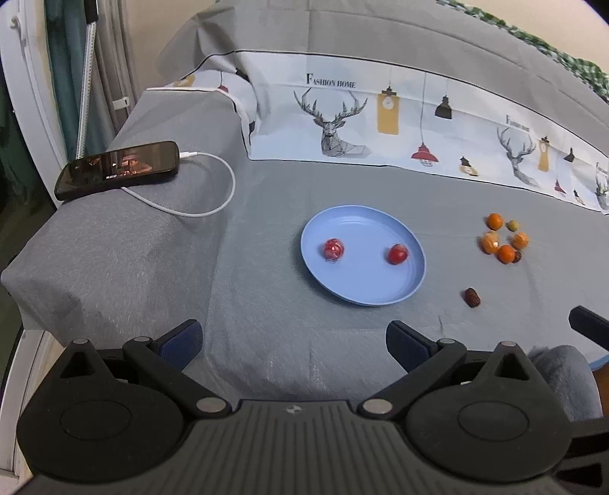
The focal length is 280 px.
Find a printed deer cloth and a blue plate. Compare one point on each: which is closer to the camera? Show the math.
Printed deer cloth: at (381, 126), depth: about 64.7 cm
Blue plate: at (365, 293), depth: about 38.5 cm
Comparison: 38.5 < 64.7
Closer to the camera: blue plate
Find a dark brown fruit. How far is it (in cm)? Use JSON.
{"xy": [472, 297], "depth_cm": 37.4}
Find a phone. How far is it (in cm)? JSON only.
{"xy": [118, 168], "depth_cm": 27.5}
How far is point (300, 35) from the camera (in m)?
0.536
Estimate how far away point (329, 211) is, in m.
0.463
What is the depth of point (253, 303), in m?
0.371
